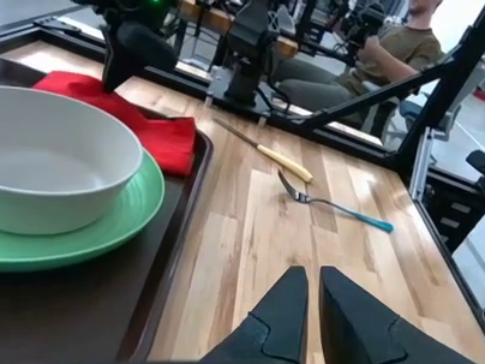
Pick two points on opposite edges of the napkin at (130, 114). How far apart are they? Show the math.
True size ≈ 19.9 cm
Edges: (65, 72), (192, 154)
Size in pixels = √((192 − 65)² + (154 − 72)²) = 151 px
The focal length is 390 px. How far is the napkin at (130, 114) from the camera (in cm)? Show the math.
Depth = focal length × true size / size in pixels = 390 × 19.9 / 151 = 51.4 cm
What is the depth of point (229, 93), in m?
0.747
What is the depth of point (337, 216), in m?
0.578
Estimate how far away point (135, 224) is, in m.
0.354
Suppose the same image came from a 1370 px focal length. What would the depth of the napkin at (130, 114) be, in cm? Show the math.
Depth = focal length × true size / size in pixels = 1370 × 19.9 / 151 = 180.5 cm
